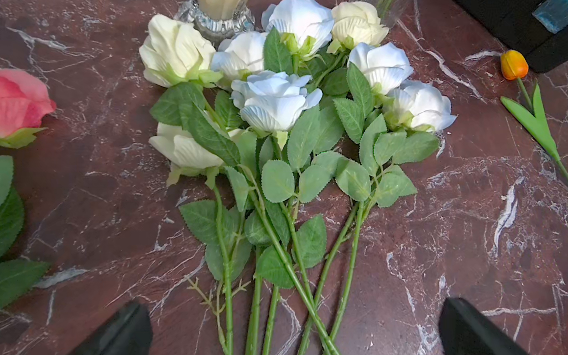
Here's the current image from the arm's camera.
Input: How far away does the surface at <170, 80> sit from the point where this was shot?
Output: 289 millimetres
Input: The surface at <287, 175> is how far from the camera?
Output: 282 millimetres
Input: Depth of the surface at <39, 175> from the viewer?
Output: 275 millimetres
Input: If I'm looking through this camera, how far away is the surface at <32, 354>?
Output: 244 millimetres
